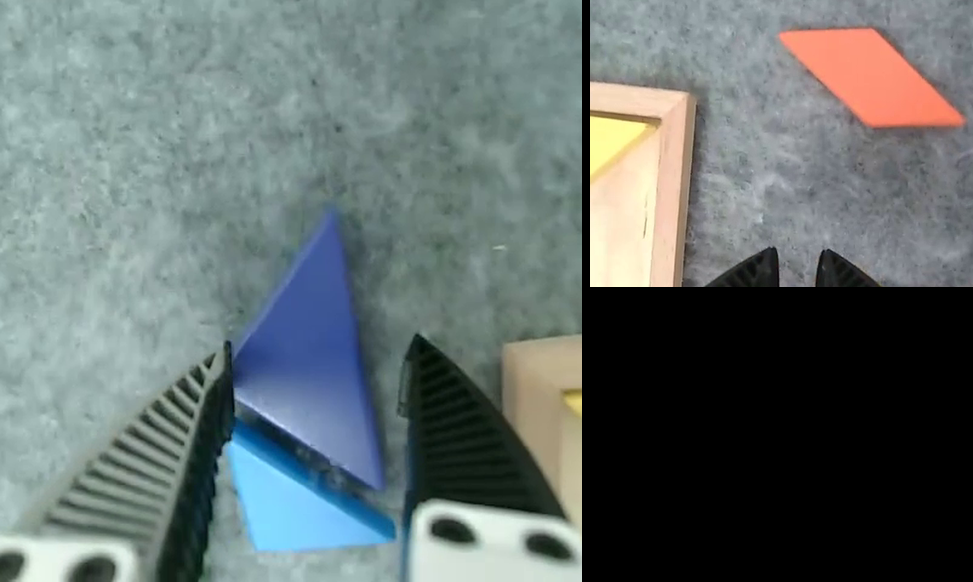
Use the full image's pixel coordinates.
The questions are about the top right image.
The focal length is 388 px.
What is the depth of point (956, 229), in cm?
15.2
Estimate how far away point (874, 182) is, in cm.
15.3
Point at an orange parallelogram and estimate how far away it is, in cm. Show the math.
Location: (868, 76)
Edges: (846, 105), (898, 51)
Apparent size = √((898 − 846)² + (105 − 51)²) = 75 px
True size ≈ 2.6 cm
Depth = focal length × true size / apparent size = 388 × 2.6 / 75 = 13.5 cm
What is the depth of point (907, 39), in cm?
14.8
